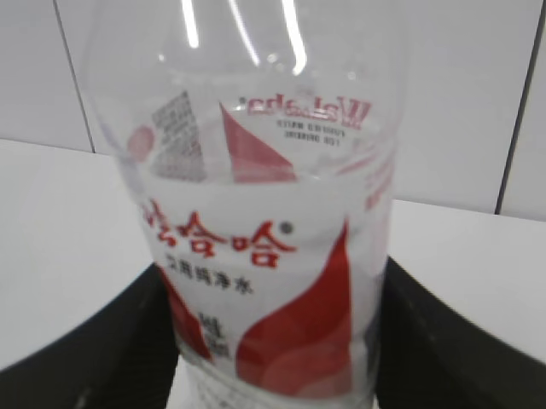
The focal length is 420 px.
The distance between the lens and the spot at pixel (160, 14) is 350 millimetres.
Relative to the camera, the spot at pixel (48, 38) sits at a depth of 407 millimetres.
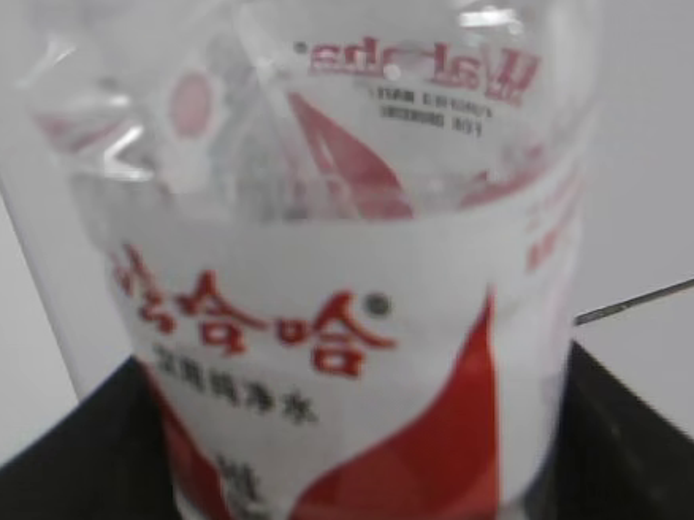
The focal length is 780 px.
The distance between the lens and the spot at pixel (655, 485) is 76 millimetres.
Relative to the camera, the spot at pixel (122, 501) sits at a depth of 87 millimetres.
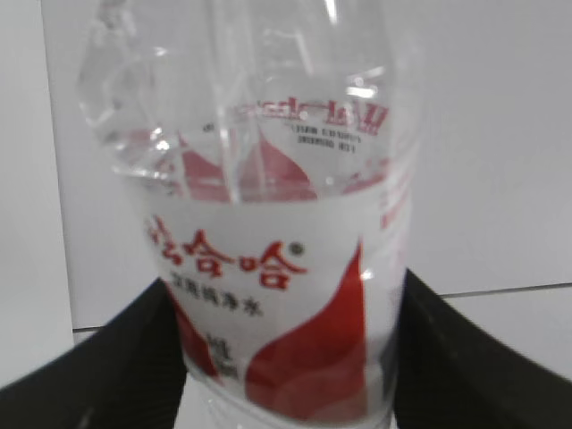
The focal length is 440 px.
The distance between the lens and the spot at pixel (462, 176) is 330 millimetres.
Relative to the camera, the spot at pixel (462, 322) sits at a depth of 86 millimetres.
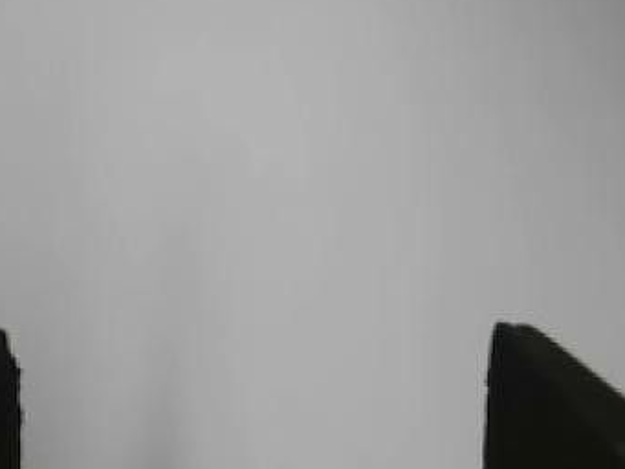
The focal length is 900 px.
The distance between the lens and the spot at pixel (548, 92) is 491 millimetres.
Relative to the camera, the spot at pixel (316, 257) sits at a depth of 407 millimetres.
